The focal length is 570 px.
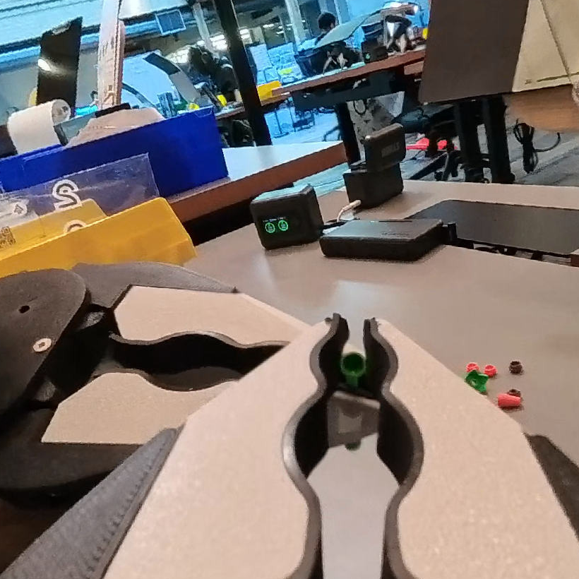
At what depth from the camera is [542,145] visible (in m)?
3.73

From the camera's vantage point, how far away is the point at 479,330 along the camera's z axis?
379mm

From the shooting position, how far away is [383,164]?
752 mm

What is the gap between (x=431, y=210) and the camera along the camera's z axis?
68.3 cm

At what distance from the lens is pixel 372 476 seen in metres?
0.27

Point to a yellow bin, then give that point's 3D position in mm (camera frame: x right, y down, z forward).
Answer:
(90, 243), at (-188, -37, 605)

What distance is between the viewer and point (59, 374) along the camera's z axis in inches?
7.44
